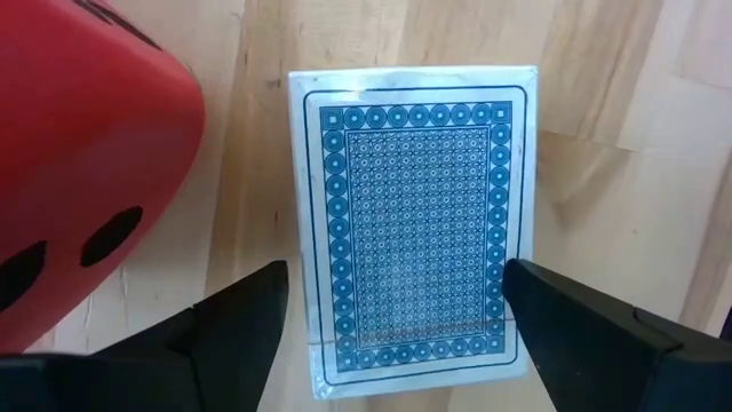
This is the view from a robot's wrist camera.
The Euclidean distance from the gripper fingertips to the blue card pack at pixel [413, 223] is 2.0 centimeters.
